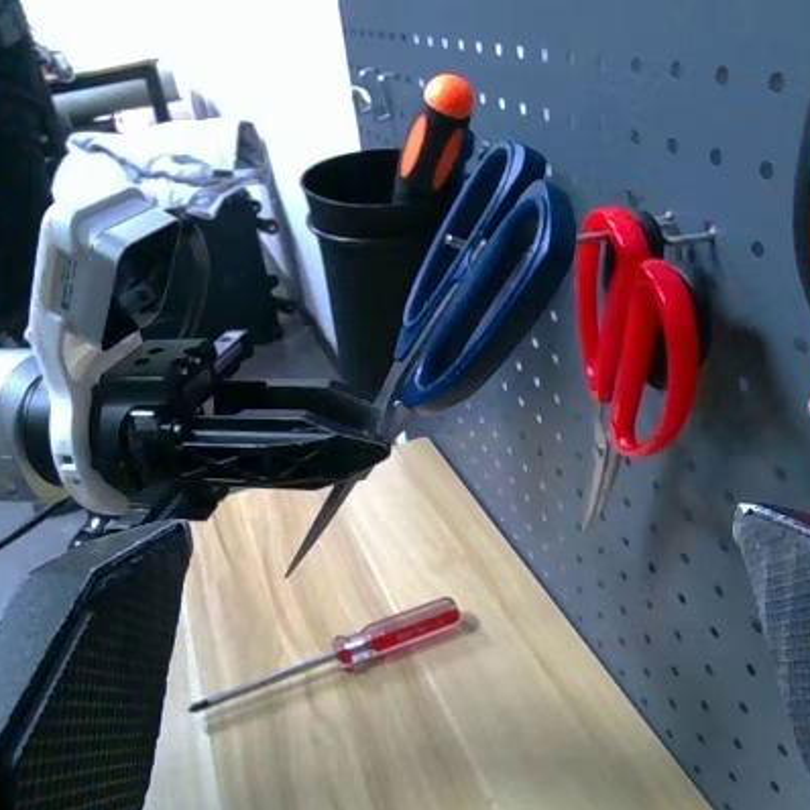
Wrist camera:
**Would turning the camera right reduce the error in centring the glossy handle?**
yes

**Is less or more of the glossy handle found on the photo's left half than on its right half?**
less

